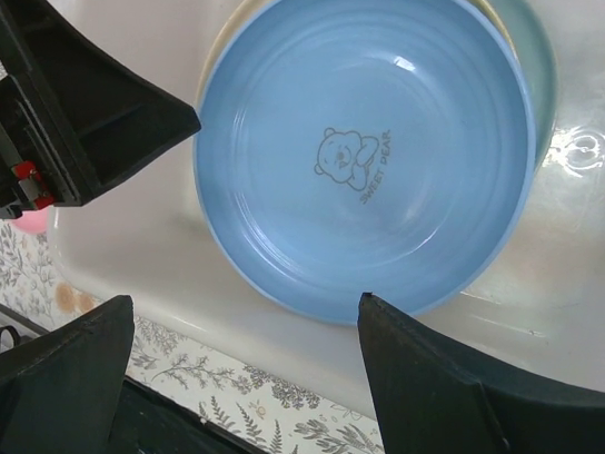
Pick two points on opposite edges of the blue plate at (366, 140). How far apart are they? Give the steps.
Physical size ≈ 19.6 cm
Edge pixels: (195, 150), (534, 150)
Size in the image = 534 - 195 = 339 px
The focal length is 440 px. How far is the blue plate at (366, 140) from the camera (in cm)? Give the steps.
Depth = focal length * physical size / size in the image = 440 * 19.6 / 339 = 25.4 cm
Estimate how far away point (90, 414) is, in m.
0.11
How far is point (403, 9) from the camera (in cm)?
23.0
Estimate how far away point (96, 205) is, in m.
0.35
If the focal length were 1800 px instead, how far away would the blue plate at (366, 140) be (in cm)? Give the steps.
Depth = focal length * physical size / size in the image = 1800 * 19.6 / 339 = 104.1 cm
